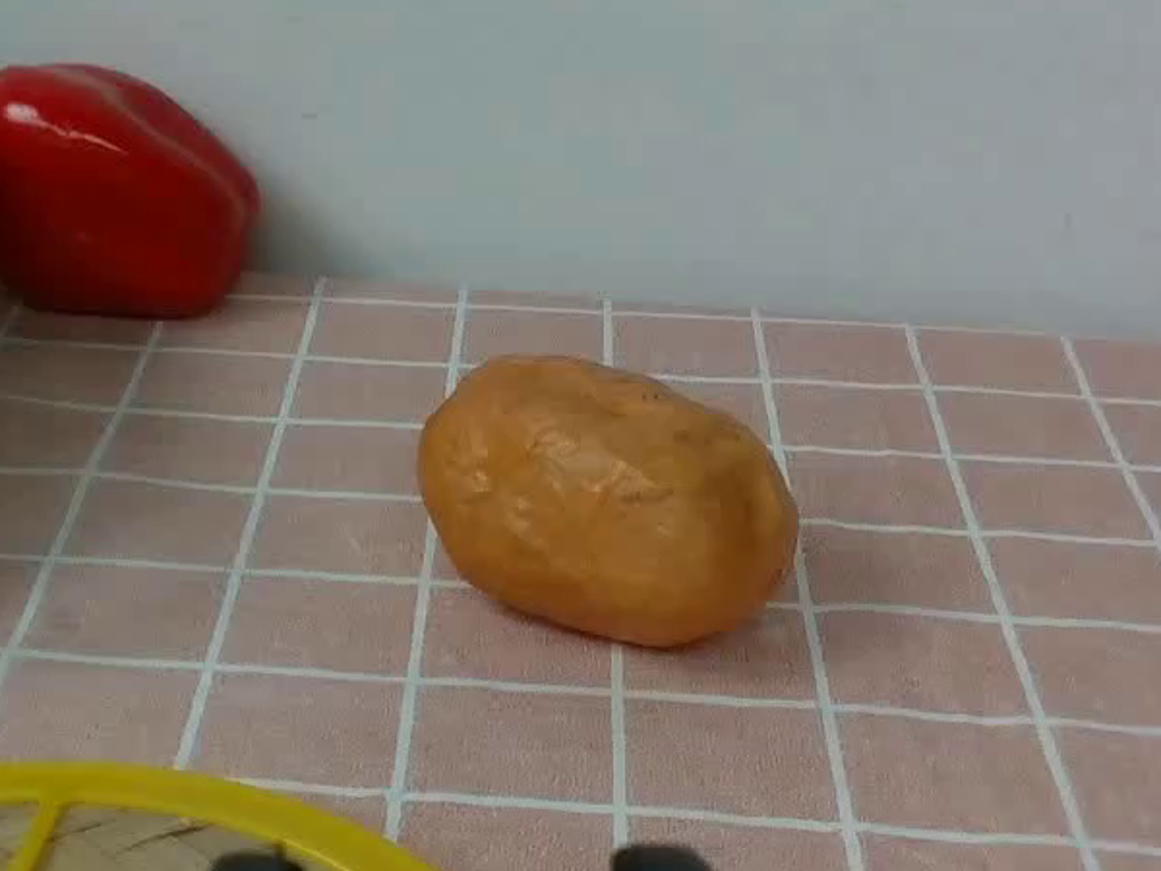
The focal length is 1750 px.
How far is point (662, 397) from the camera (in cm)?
38.3
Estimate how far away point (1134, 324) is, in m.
0.54
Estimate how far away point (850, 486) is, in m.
0.46
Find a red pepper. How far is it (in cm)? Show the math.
Position in the image: (109, 198)
Edges: (98, 313), (120, 74)
Size in the image = √((120 − 98)² + (313 − 74)²) = 240 px
Physical size ≈ 6.9 cm
Distance = focal length × physical size / size in the image = 1750 × 6.9 / 240 = 50.3 cm
